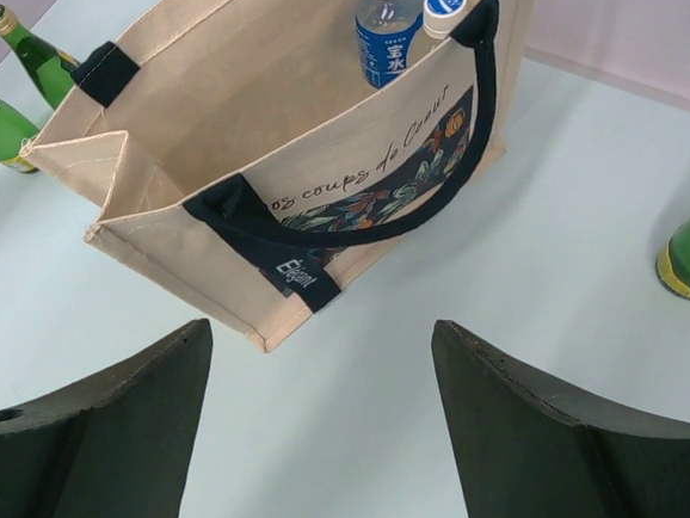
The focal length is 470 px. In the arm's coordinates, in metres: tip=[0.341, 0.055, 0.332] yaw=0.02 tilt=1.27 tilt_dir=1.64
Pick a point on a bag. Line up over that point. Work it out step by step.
Bag: at (250, 171)
Spot straight below the gripper: (385, 415)
Offset right in the picture ~ -0.053 m
Offset up in the picture ~ 0.111 m
Picture right, in the arm's axes = (cos(yaw), sin(yaw)) = (cos(0.02), sin(0.02)) = (1.000, 0.020)
Picture up, in the arm's axes = (-sin(yaw), cos(yaw)) = (-0.020, 1.000)
Move = offset right * picture right + offset up * picture up = -0.053 * (1.000, 0.020) + 0.111 * (-0.020, 1.000) = (-0.055, 0.110) m
Goal = tip + move = (0.341, 0.055) + (-0.055, 0.110) = (0.286, 0.165) m
Length of the move = sqrt((-0.055)**2 + 0.110**2) = 0.123 m
Lined up to begin with (within 0.02 m)? 0.123 >= 0.02, so no
